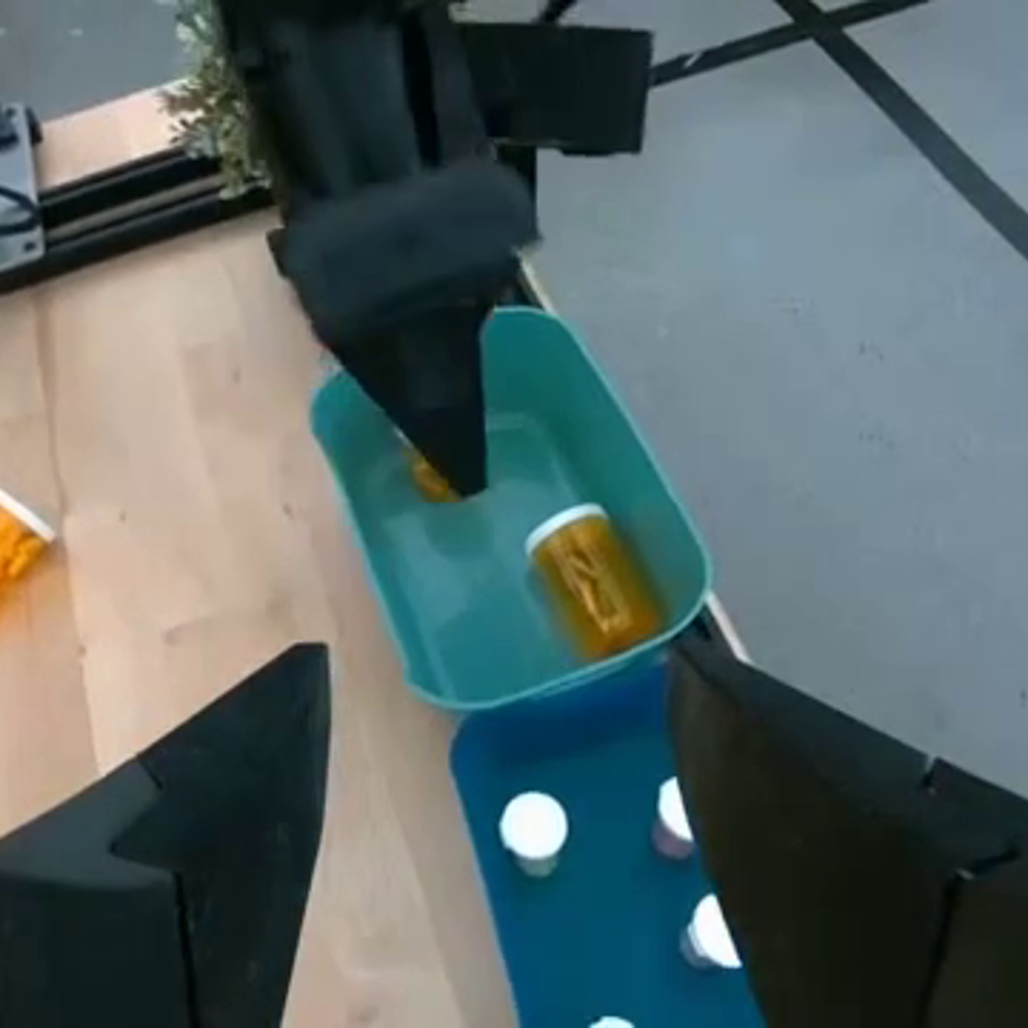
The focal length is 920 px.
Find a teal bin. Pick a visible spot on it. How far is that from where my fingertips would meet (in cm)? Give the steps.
Where the fingertips would meet: at (494, 677), depth ≈ 10.9 cm
Teal bin: at (481, 643), depth ≈ 47.9 cm
Forward = object depth - fingertip depth = 47.9 - 10.9 = 37.0 cm
Right of the fingertips ≈ 2.9 cm
Down from the fingertips ≈ 4.6 cm
Distance = √(forward² + right² + down²) = √(37.0² + 2.9² + 4.6²) = 37.4 cm
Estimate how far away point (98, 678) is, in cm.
50.1
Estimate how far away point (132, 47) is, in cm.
226.5
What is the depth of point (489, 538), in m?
0.51
